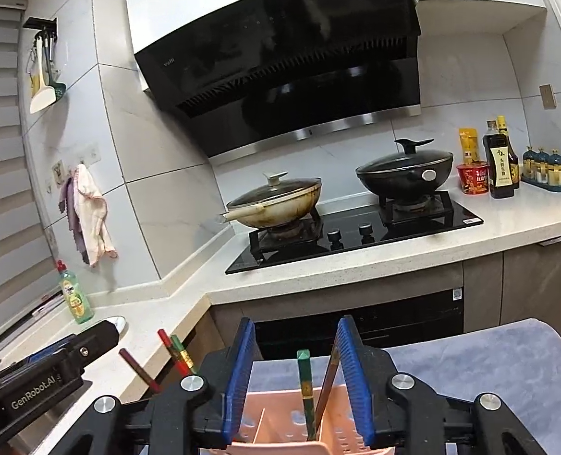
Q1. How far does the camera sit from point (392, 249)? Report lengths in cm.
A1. The estimated depth of point (392, 249) from the camera is 70.4 cm.

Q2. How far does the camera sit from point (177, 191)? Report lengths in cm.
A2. The estimated depth of point (177, 191) from the camera is 101.0 cm.

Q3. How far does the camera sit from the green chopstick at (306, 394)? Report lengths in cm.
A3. The estimated depth of the green chopstick at (306, 394) from the camera is 15.6 cm.

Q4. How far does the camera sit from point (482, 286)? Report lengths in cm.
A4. The estimated depth of point (482, 286) from the camera is 62.6 cm.

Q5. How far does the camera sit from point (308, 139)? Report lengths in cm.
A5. The estimated depth of point (308, 139) from the camera is 118.3 cm.

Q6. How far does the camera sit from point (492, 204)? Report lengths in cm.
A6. The estimated depth of point (492, 204) from the camera is 78.7 cm.

